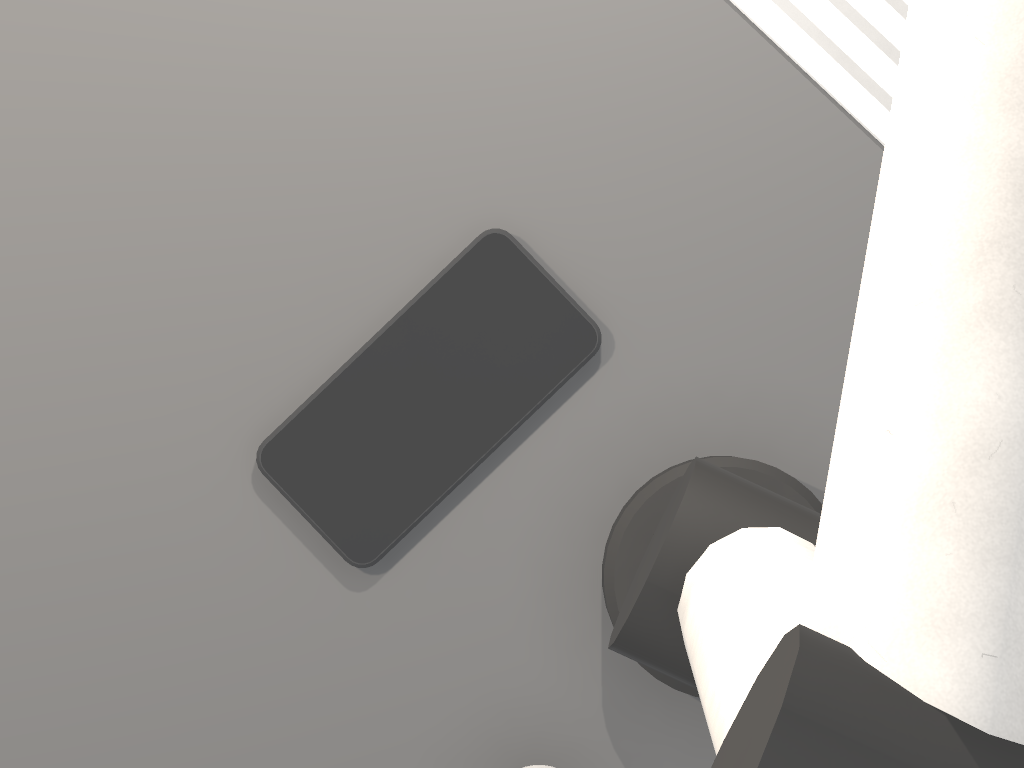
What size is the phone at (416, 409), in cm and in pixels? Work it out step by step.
True span ≈ 14.2 cm
Edges: (304, 516), (553, 279)
Apparent span = sqrt((553 - 304)^2 + (516 - 279)^2) = 344 px
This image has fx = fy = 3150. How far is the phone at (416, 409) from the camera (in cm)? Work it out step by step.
Depth = focal length * true span / apparent span = 3150 * 14.2 / 344 = 130.0 cm
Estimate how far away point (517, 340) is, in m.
1.301
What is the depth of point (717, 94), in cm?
131.0
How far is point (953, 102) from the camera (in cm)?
66.1
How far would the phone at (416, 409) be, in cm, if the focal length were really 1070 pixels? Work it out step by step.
Depth = focal length * true span / apparent span = 1070 * 14.2 / 344 = 44.2 cm
